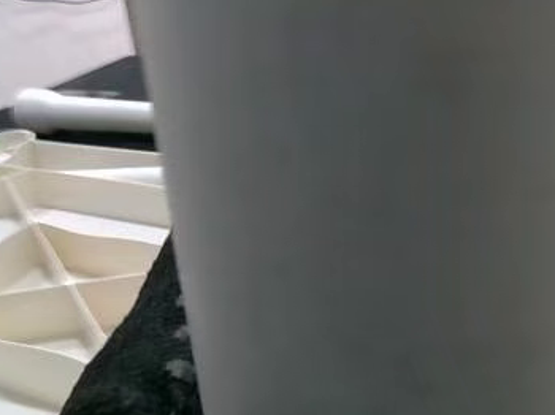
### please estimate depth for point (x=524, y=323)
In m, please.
~0.052 meters

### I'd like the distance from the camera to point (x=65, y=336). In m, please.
~0.321 meters

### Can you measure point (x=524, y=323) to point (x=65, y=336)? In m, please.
~0.302 meters

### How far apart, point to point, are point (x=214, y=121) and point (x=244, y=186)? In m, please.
~0.006 meters

